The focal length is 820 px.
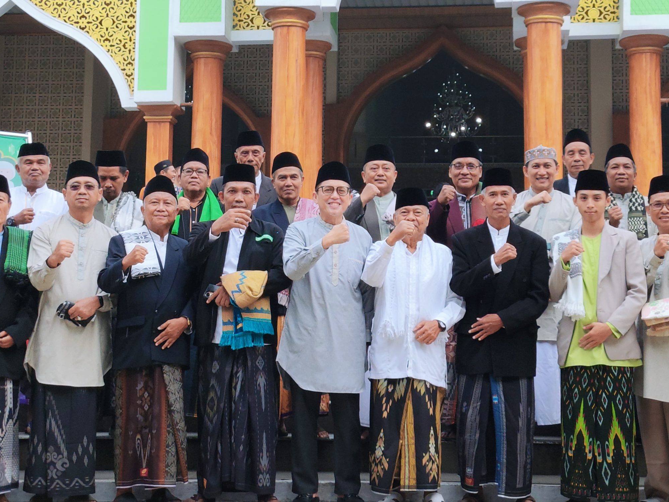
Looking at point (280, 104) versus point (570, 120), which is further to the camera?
point (570, 120)

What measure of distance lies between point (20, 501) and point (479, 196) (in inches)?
112

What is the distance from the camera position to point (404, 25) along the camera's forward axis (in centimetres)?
1052

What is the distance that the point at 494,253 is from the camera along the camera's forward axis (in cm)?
373

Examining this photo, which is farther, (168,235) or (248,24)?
(248,24)

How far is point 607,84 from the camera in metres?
10.2

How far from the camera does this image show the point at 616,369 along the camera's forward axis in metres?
3.78

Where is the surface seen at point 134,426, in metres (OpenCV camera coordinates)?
(-0.94, 0.82, 3.87)

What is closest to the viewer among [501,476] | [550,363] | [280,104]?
[501,476]

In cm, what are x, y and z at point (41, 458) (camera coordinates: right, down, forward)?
(-136, 96, 381)

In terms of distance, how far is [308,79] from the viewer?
7.70m

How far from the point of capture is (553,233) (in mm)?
4434

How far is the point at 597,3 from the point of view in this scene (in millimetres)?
7115

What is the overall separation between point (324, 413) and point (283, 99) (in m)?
3.10

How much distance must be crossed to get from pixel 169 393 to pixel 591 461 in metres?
1.98

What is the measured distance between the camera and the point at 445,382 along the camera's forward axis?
12.7 feet

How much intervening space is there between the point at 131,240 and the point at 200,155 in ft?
4.50

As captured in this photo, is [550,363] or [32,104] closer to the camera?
[550,363]

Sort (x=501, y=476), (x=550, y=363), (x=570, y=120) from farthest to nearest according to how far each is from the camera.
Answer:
(x=570, y=120)
(x=550, y=363)
(x=501, y=476)

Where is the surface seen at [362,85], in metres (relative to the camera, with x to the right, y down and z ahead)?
(0.37, -2.15, 10.64)

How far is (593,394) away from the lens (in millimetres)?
3756

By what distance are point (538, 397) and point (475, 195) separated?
3.86 ft

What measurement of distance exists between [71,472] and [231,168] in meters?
1.63
